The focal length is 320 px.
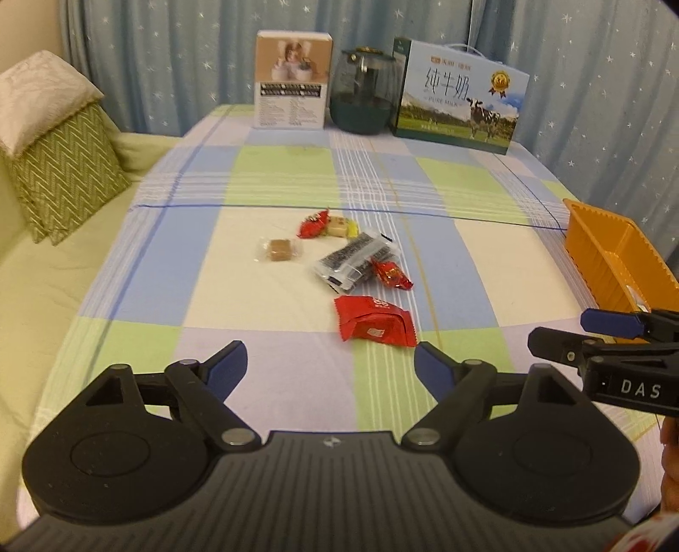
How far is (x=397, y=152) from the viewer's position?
1.722ft

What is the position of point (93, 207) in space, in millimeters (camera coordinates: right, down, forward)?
(-793, -204, 824)

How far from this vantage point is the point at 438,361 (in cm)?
11.0

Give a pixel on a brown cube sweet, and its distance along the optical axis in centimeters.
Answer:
[277,249], 31.1 centimeters

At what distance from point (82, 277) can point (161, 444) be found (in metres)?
0.88

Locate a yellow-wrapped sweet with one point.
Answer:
(339, 224)

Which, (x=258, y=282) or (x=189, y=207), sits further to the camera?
(x=189, y=207)

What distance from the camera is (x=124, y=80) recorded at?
885 millimetres

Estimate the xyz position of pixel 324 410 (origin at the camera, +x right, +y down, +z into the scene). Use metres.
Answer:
(-0.006, 0.101, 0.212)

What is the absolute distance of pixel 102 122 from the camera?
83.0cm

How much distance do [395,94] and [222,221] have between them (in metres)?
0.42

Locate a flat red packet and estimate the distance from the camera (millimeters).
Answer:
(373, 322), 244 millimeters

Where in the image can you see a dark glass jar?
[363,91]

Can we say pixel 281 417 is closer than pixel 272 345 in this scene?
Yes

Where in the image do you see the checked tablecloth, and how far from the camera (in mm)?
[262, 178], 418 mm

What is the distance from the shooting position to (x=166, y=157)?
1.457 ft

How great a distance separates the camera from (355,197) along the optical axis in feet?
1.33

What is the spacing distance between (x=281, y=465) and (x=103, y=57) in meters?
1.44

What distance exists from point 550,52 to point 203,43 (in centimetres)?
101.0

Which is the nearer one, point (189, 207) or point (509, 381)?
point (509, 381)

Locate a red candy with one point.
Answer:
(391, 274)

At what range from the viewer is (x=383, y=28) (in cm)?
68.0

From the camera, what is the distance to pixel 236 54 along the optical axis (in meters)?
0.78
